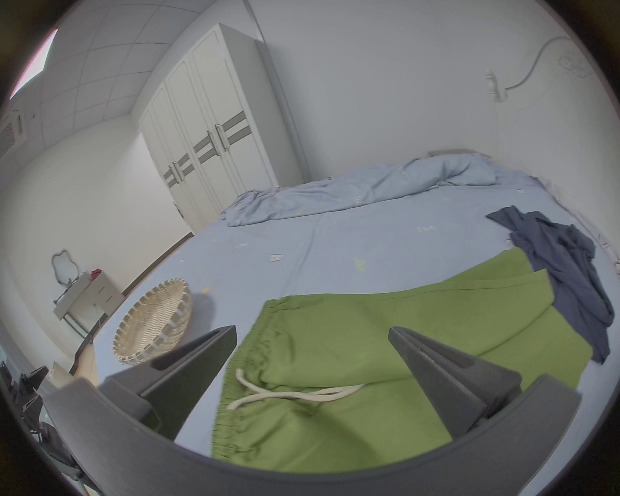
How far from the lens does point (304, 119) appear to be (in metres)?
1.285

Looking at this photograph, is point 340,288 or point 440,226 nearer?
point 340,288

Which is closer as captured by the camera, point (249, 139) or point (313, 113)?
point (249, 139)

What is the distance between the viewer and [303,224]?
0.597 metres

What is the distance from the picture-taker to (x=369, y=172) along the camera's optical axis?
706 millimetres

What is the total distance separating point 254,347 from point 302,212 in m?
0.544

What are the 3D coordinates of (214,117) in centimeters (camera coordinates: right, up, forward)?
(-74.8, 102.3, 100.0)

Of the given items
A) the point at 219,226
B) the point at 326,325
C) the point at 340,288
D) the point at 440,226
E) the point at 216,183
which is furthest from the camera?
the point at 216,183

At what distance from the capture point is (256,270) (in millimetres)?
443

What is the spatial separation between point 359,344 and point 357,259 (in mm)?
200

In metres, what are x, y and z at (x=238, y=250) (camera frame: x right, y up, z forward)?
(-0.264, -0.008, 0.591)

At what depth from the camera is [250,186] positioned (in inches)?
51.92

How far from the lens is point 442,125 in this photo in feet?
3.087

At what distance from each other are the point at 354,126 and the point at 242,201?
1.110 meters

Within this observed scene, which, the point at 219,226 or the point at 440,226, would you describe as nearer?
the point at 440,226

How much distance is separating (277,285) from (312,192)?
0.480 metres

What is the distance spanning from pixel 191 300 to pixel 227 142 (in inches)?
50.79

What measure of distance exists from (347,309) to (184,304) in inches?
13.28

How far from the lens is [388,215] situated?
0.469 meters

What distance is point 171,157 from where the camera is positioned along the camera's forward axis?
4.436 feet

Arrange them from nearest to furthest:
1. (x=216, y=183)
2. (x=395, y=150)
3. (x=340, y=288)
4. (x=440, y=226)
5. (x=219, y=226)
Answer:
(x=340, y=288), (x=440, y=226), (x=219, y=226), (x=395, y=150), (x=216, y=183)

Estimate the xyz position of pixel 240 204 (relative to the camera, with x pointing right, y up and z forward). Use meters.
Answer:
(-0.432, 0.271, 0.979)

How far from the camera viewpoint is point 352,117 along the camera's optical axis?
1.166 m
